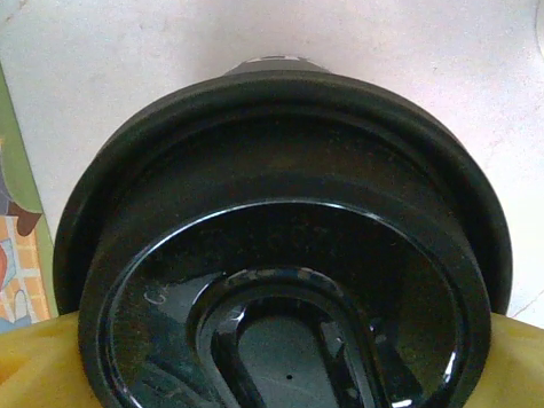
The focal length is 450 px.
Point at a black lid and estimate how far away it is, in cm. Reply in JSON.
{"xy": [281, 263], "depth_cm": 7.2}
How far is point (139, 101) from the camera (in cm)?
18.1
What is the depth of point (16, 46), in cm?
17.1
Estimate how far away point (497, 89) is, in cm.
18.4
